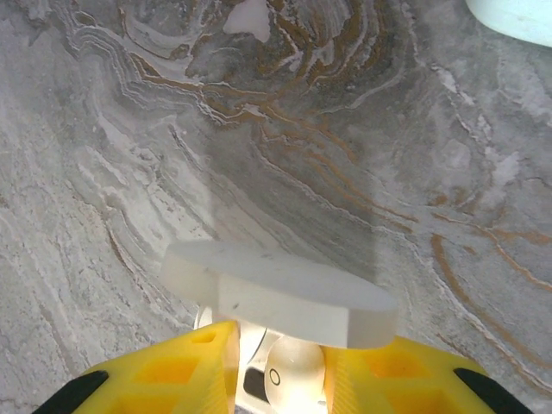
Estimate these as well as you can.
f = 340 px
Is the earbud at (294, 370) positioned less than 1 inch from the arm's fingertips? Yes.
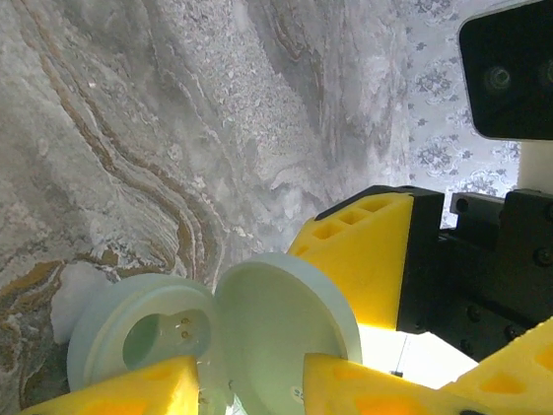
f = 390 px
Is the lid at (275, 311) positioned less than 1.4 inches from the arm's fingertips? Yes.
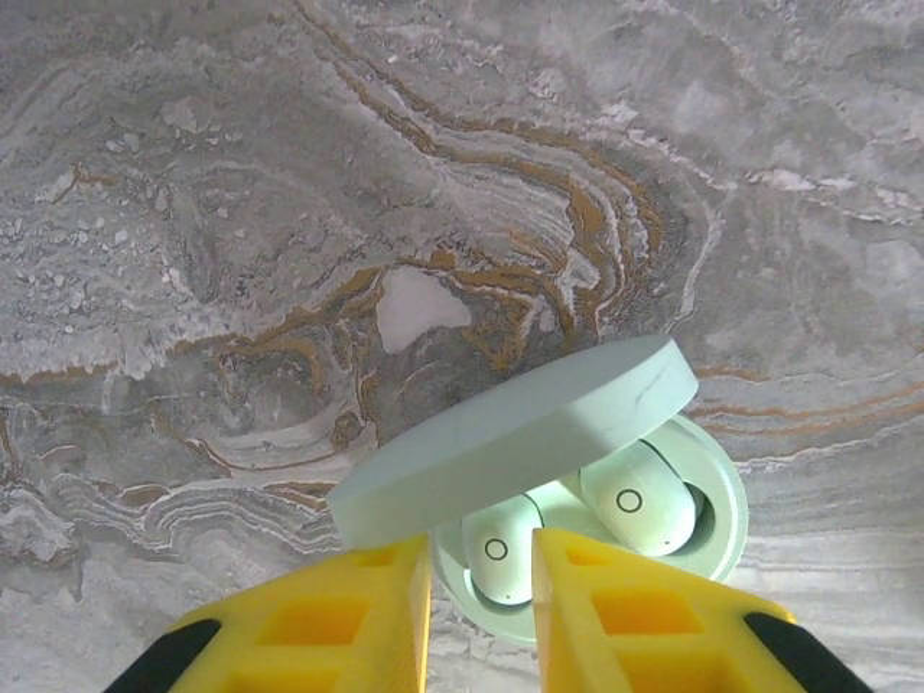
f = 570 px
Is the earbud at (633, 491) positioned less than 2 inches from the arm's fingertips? Yes.
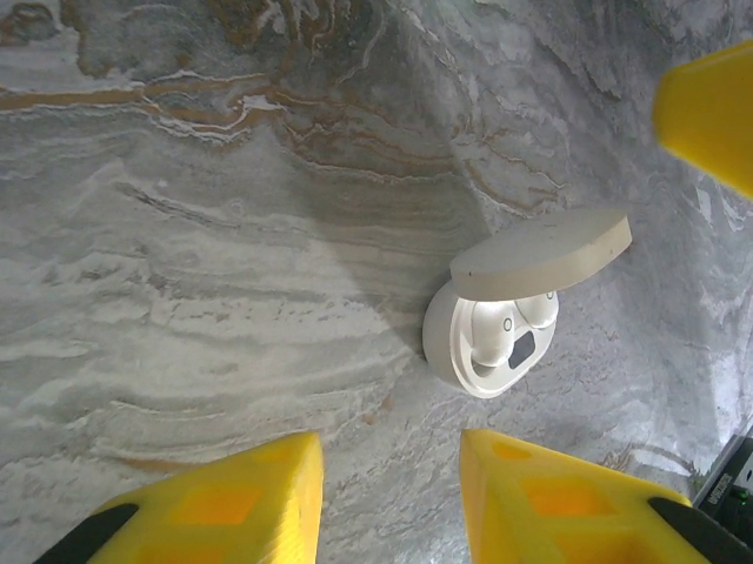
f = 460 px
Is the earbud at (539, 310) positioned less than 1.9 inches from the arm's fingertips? No.
